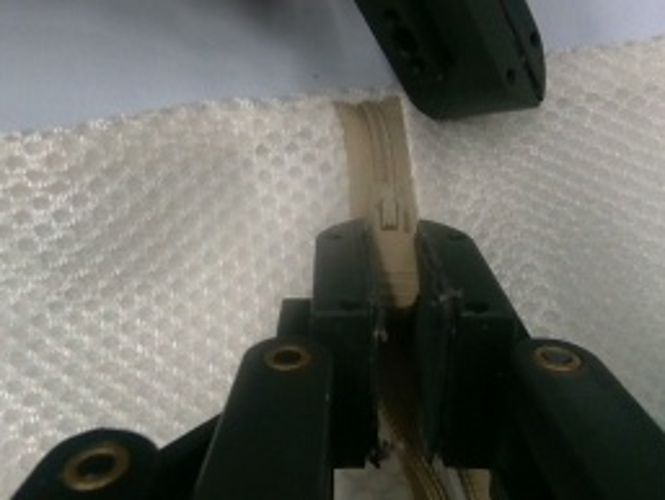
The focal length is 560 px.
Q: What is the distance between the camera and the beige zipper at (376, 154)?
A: About 110 millimeters
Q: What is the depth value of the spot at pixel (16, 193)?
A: About 120 millimeters
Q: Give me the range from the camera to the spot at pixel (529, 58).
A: About 108 millimeters
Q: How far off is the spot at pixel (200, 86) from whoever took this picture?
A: About 134 millimeters
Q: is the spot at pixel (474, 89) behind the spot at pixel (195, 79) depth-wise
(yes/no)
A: No
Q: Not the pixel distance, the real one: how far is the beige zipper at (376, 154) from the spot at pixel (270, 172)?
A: About 26 millimeters
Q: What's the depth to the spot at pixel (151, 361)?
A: About 110 millimeters
